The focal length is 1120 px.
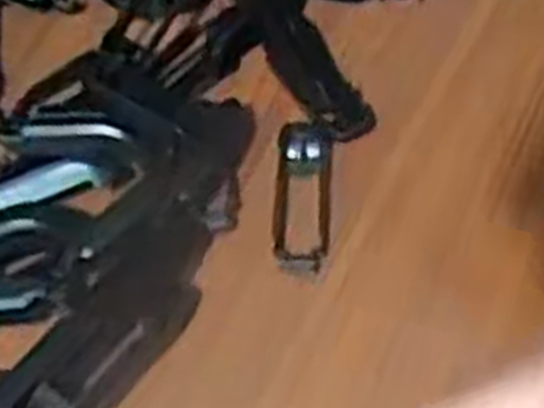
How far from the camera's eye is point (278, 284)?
14.65 inches

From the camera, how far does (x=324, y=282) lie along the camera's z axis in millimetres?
374

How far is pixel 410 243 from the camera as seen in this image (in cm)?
38.5

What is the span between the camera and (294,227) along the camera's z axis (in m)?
0.39

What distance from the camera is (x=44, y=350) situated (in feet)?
1.19

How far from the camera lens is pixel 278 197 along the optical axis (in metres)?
0.39

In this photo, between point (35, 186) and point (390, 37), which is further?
point (390, 37)

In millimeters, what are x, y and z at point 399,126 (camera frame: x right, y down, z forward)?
(47, -28, 412)

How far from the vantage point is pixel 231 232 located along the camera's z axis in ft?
1.28

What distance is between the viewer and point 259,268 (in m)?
0.38

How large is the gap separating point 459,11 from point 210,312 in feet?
0.51

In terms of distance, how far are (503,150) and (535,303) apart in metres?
0.06

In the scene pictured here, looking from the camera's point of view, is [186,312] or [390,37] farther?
[390,37]

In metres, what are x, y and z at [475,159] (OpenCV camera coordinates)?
(0.074, -0.016, 0.407)

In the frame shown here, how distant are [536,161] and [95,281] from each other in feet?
0.54

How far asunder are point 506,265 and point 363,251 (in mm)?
51

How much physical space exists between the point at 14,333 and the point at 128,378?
4.8 cm

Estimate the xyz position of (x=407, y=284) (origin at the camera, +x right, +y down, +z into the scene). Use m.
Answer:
(0.045, 0.027, 0.372)

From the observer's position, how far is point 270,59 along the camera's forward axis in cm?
42.6

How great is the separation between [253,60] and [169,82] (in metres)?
0.03

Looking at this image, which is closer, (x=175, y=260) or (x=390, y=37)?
(x=175, y=260)
